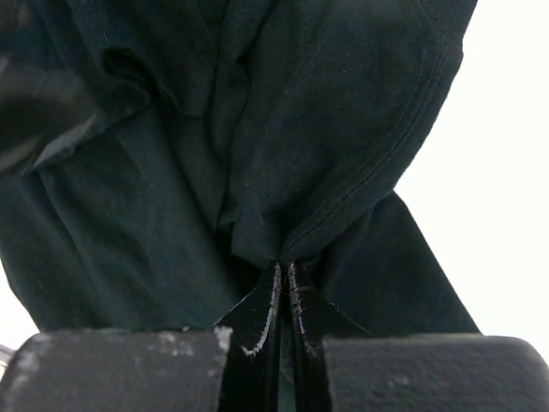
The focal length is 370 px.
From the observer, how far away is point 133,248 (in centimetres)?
18.9

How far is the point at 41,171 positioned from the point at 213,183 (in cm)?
9.7

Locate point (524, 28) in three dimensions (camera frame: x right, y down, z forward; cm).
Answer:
(9.0, -6.4, 13.0)

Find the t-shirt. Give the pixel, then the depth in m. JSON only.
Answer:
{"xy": [171, 201], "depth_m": 0.169}

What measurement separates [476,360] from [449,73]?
109mm

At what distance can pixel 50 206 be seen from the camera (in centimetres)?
20.2

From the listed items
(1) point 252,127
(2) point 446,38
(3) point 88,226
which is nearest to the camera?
(2) point 446,38

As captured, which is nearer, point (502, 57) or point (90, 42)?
point (502, 57)

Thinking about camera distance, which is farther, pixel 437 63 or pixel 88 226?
pixel 88 226

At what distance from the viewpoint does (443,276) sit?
0.532 feet

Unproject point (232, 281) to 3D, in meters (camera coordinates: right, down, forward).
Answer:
(-0.019, 0.034, 0.167)

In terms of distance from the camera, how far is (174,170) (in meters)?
0.17

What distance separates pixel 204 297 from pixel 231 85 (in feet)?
0.31

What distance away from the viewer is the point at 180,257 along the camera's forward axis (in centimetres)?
17.5

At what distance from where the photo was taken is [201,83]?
6.16 inches

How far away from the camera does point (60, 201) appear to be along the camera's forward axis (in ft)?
0.63

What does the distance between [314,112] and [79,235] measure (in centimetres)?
13.9

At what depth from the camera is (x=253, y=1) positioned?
0.451ft
